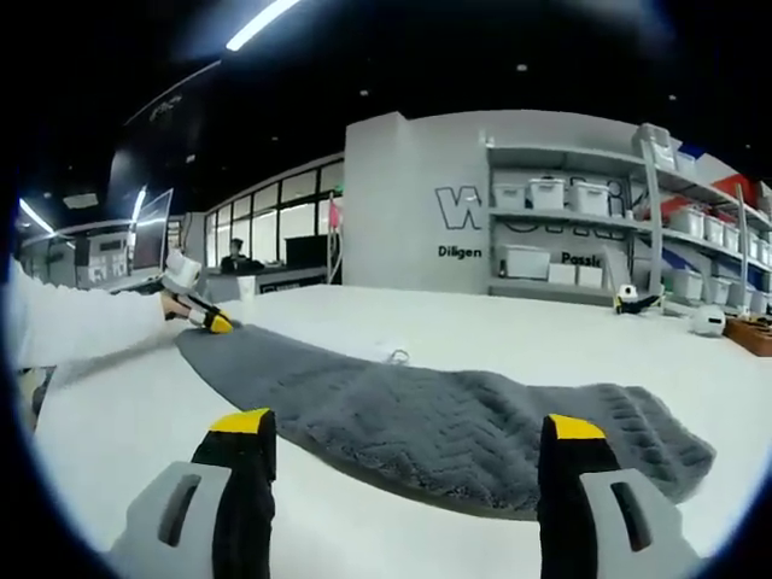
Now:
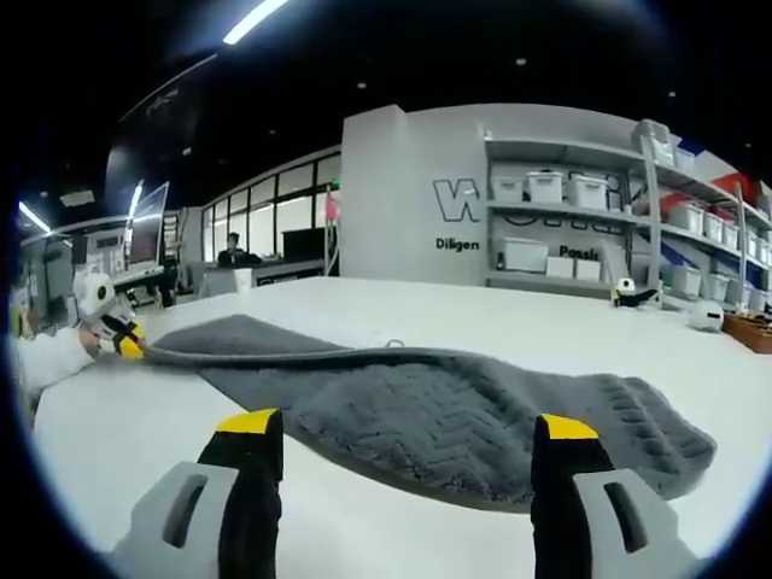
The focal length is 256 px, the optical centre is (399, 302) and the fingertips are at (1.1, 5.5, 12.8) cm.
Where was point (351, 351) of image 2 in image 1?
[356, 362]
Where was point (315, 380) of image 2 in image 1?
[322, 390]
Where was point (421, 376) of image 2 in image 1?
[425, 387]
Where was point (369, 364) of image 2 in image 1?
[375, 375]
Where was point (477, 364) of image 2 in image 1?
[480, 377]
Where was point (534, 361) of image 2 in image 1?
[536, 373]
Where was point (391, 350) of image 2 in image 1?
[396, 361]
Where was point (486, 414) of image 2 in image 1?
[489, 424]
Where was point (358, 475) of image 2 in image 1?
[364, 483]
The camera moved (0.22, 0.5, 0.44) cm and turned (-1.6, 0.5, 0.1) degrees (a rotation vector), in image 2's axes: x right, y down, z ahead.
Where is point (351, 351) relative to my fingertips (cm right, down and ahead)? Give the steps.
Same point in image 1: (356, 362)
Lens distortion: small
Corrected for the turn = (356, 362) rotated by (1.6, -0.5, -0.1) degrees = (354, 355)
Shift in y = 355 - 351 = 4 px, too small to triangulate
Estimated depth: about 28.8 cm
Right of the camera: about -5.6 cm
Down from the camera: about 5.7 cm
Offset = (right, down, depth) - fingertips = (-5.6, 5.7, 28.8) - (1.1, 5.5, 12.8) = (-6.7, 0.2, 16.0) cm
Between the fingers? no
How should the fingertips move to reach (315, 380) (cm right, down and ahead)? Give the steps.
Same point in image 1: (322, 390)
Lens distortion: small
Corrected for the turn = (322, 390) rotated by (1.6, -0.5, -0.1) degrees = (320, 382)
Shift in x = 320 - 315 = 5 px, too small to triangulate
Estimated depth: about 25.3 cm
Right of the camera: about -9.0 cm
Down from the camera: about 8.4 cm
Offset = (right, down, depth) - fingertips = (-9.0, 8.4, 25.3) - (1.1, 5.5, 12.8) = (-10.1, 2.9, 12.5) cm
Between the fingers? no
